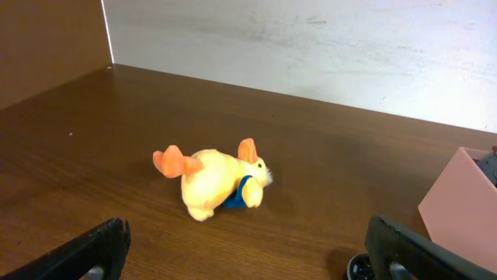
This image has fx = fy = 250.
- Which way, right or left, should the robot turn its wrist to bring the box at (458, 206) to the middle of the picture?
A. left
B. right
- B
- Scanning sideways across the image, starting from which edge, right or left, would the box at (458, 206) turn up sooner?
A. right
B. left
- A
